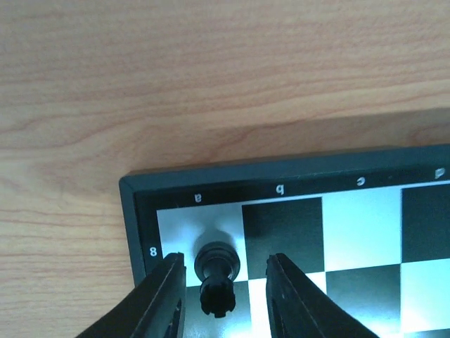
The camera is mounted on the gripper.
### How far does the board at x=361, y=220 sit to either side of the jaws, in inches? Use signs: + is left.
-2.1

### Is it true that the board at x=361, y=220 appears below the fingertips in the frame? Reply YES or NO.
NO

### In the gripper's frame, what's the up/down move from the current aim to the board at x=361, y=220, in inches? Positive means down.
-0.3

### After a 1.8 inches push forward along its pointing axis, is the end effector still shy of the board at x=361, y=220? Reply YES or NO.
NO

